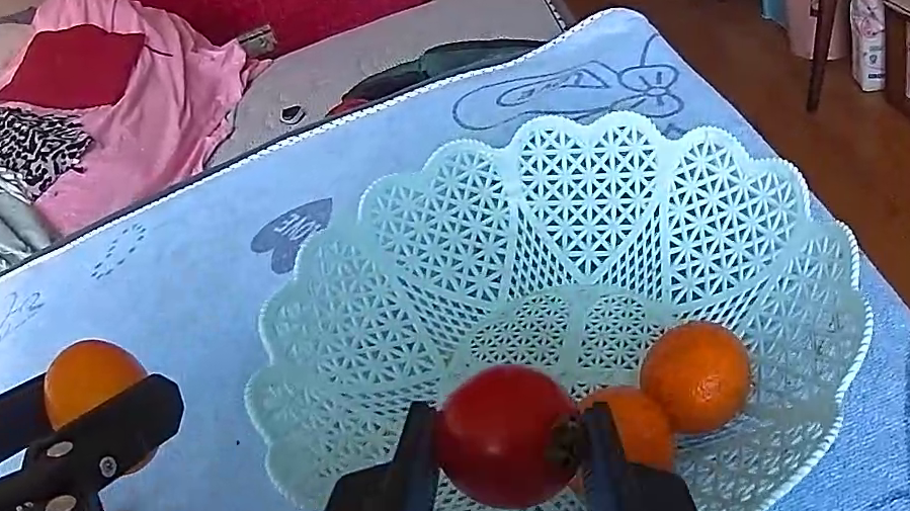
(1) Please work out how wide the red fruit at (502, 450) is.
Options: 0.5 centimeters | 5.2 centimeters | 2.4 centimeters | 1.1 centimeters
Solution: 2.4 centimeters
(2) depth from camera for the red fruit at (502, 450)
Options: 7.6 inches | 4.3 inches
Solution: 4.3 inches
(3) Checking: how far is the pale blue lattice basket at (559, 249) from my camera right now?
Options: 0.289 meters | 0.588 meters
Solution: 0.289 meters
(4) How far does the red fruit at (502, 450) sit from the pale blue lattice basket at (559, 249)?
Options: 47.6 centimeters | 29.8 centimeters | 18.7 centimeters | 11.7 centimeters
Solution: 18.7 centimeters
